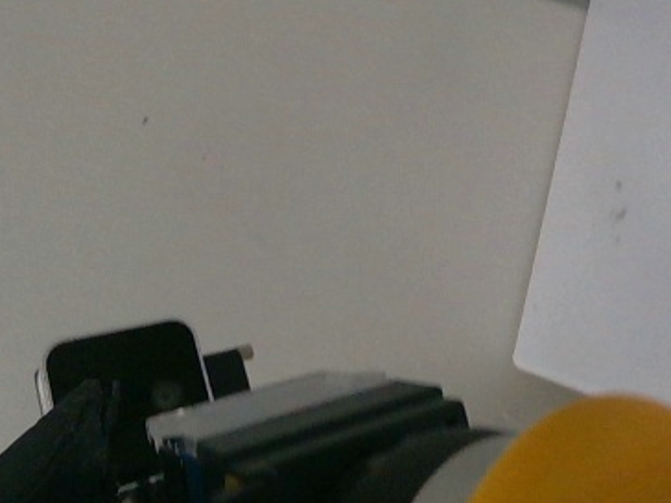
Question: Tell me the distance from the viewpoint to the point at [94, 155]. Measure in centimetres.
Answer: 72.1

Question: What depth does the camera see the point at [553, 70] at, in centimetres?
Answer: 78.1

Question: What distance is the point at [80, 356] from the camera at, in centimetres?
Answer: 21.2

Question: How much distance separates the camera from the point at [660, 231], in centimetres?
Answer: 55.4

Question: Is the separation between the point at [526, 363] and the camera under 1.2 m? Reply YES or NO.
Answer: YES.

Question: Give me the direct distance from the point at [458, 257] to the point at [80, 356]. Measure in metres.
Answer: 0.602

